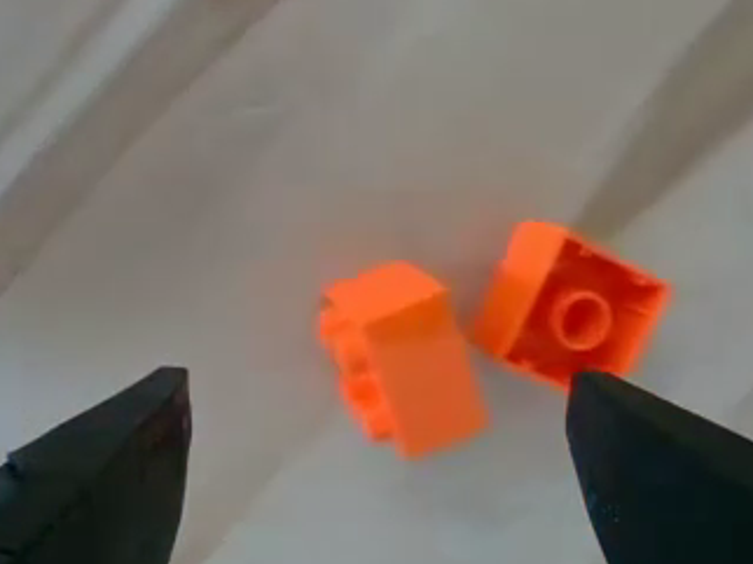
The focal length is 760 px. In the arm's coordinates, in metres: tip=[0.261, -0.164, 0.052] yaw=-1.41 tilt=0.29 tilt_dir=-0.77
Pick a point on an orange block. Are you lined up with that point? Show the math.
Orange block: pixel (391, 335)
Going straight down, the gripper lands at: (301, 307)
Offset right in the picture ≈ 0.011 m
Offset up in the picture ≈ 0.000 m
Picture right, in the arm's axes = (cos(yaw), sin(yaw)) = (cos(-1.41), sin(-1.41)) = (0.160, -0.987)
Picture up, in the arm's axes = (-sin(yaw), cos(yaw)) = (0.987, 0.160)
Move = offset right · picture right + offset up · picture up = 0.011 · (0.160, -0.987) + 0.000 · (0.987, 0.160) = (0.002, -0.011) m
Goal = tip + move = (0.261, -0.164) + (0.002, -0.011) = (0.263, -0.175) m
Length of the move = √(0.002² + (-0.011)²) = 0.011 m
Lined up (within 0.02 m)? 0.011 < 0.02, so yes
